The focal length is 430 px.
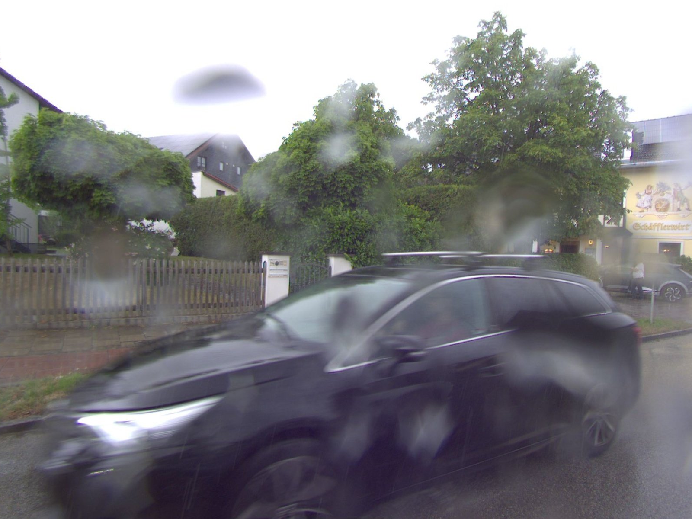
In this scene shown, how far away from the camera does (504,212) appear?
13358mm

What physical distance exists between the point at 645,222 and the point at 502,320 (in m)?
26.2

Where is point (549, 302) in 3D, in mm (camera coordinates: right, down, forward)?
(1857, 372, 3832)

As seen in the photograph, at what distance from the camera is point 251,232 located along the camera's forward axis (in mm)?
19086

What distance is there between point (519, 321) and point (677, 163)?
2667cm

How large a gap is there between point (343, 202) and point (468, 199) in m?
3.84

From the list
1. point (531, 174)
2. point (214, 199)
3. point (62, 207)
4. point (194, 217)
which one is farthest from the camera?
point (194, 217)

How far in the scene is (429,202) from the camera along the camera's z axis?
1227cm

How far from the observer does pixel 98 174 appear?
33.3 feet

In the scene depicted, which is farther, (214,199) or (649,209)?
(649,209)

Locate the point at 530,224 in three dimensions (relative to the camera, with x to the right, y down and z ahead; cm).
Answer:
(643, -118, 1470)

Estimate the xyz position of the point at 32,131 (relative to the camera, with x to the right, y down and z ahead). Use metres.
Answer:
(-7.18, -2.81, 9.97)

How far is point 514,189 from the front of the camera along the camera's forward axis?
13.2m

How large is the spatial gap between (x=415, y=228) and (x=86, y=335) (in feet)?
25.8

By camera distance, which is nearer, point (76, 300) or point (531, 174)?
point (76, 300)

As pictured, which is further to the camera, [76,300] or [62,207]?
[62,207]

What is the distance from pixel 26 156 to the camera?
32.7 feet

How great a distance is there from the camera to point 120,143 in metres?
10.6

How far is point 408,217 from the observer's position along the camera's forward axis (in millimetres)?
11412

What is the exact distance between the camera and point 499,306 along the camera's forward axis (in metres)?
3.43

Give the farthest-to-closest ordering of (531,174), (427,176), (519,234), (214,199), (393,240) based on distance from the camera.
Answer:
(214,199)
(427,176)
(531,174)
(519,234)
(393,240)

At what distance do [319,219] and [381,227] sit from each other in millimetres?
1566

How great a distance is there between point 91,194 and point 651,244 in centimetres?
2716
